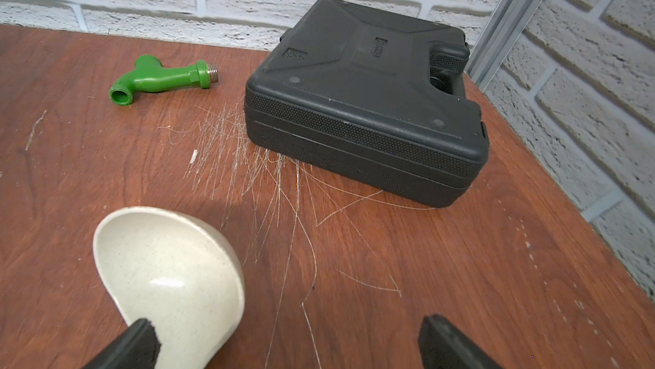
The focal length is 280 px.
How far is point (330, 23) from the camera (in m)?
0.288
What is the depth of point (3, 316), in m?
0.152
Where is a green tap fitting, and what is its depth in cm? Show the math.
Position in the image: (152, 79)
Opposite edges: (113, 84), (210, 63)
Size in pixels = sqrt((210 - 113)^2 + (84 - 63)^2) = 99 px
True size ≈ 9.5 cm
Distance = focal length * true size / size in pixels = 280 * 9.5 / 99 = 26.9 cm
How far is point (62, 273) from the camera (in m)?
0.169
